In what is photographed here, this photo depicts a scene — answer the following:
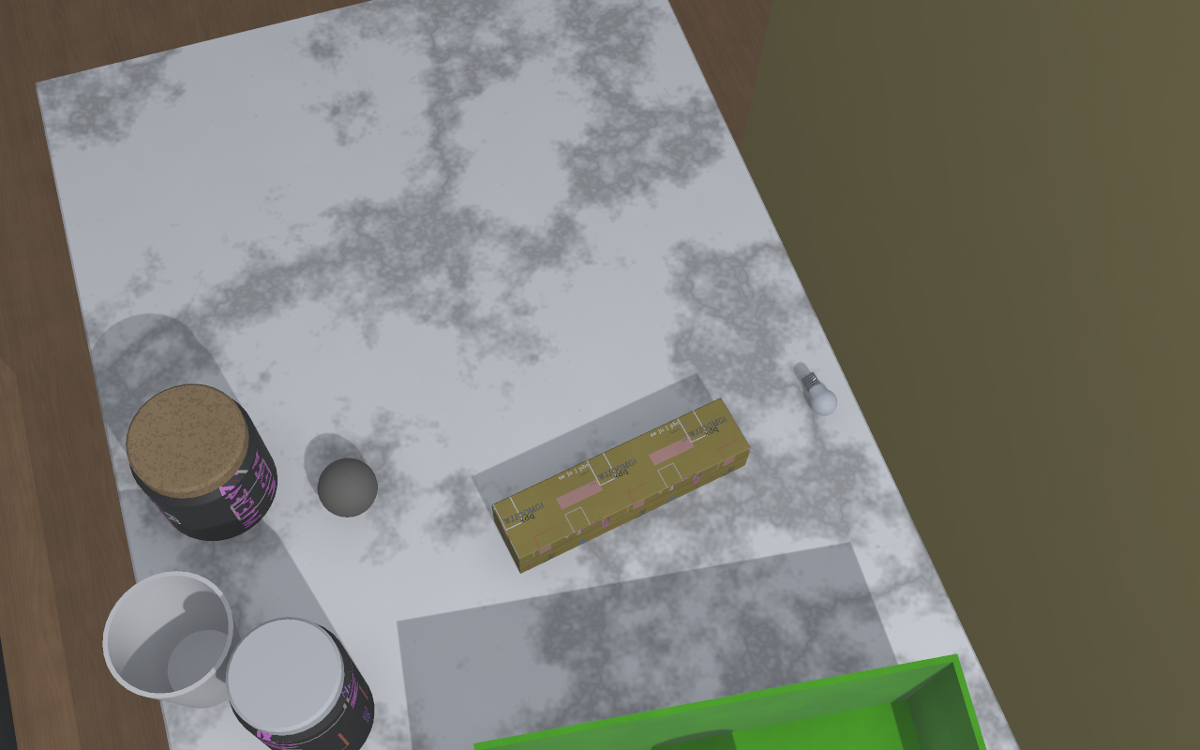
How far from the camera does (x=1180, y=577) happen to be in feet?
3.081

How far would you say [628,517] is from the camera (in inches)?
36.98

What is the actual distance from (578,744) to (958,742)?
0.237 metres

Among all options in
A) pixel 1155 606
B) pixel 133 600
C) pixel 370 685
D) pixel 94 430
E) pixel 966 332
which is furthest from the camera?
pixel 94 430

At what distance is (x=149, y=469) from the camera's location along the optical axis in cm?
85.2

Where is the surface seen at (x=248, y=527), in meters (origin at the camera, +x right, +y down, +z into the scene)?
(-0.253, 0.110, 0.930)

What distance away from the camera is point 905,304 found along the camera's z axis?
1268mm

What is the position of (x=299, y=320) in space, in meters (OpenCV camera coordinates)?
(-0.236, -0.043, 1.014)

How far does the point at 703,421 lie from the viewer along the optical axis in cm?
94.6

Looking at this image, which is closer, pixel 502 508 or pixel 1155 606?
pixel 502 508

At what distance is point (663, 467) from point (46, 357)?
1.083 meters

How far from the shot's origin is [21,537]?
158.2 cm

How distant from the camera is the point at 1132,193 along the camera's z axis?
0.860 meters

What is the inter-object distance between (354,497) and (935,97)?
58.3cm

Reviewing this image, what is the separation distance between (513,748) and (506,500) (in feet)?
0.636

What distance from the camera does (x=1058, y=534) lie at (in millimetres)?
1100

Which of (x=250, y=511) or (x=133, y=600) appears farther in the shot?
(x=250, y=511)
